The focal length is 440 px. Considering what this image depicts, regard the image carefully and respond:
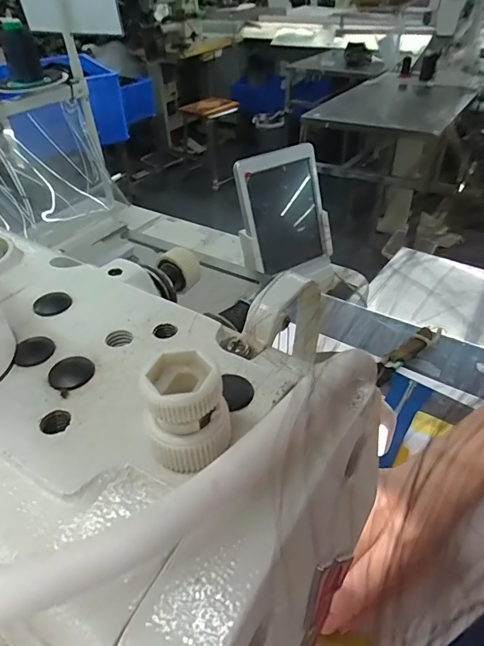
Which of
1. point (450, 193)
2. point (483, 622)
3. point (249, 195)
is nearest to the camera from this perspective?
point (483, 622)

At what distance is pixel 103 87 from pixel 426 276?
1.10 meters

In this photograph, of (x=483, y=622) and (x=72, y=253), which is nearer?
(x=483, y=622)

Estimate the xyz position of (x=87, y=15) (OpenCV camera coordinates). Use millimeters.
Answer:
(-274, -547, 771)

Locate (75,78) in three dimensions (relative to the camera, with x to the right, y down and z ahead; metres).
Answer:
(-0.313, -0.461, 0.817)

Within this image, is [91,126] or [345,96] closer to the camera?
[91,126]

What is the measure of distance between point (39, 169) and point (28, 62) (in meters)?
0.17

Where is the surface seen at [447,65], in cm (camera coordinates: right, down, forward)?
(81.7, -102.3, 173.9)

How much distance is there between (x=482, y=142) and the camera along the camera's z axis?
2374mm

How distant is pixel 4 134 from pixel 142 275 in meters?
0.73

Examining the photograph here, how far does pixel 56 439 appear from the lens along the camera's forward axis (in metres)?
0.10

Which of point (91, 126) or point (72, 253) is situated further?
point (91, 126)

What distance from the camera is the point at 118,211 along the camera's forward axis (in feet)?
3.27

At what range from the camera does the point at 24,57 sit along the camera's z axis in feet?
2.38

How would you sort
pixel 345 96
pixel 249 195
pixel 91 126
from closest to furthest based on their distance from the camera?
pixel 249 195
pixel 91 126
pixel 345 96

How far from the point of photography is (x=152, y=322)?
5.43 inches

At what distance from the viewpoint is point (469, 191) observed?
2.56 m

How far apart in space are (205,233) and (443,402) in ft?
2.16

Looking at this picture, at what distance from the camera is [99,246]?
0.73 meters

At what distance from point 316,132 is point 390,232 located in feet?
3.20

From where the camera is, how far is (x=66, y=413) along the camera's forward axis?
0.366 ft

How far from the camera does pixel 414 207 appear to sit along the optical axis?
93.49 inches

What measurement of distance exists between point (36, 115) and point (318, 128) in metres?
1.13
